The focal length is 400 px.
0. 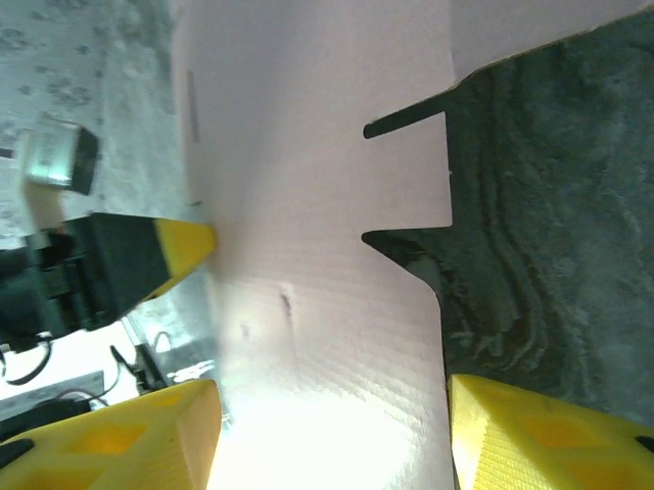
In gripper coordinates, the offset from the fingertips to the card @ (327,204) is 0.1 centimeters to the left, 0.4 centimeters up and 12.3 centimeters forward.
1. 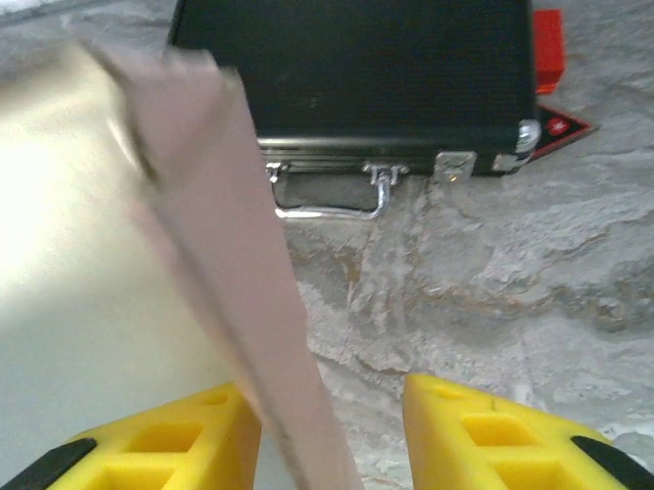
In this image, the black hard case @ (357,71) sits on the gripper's right.
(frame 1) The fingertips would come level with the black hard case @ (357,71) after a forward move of 25.2 centimeters.
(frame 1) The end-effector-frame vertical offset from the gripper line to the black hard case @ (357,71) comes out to 6.3 centimeters up.
